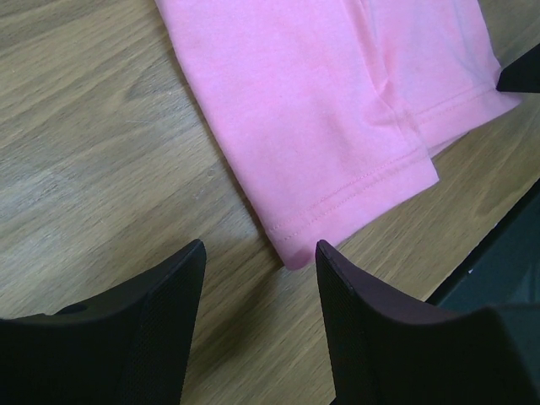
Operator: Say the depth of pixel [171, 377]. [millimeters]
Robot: 102 millimetres
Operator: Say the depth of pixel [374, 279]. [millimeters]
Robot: 97 millimetres
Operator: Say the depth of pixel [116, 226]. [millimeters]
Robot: 140 millimetres
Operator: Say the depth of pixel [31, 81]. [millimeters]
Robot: 130 millimetres
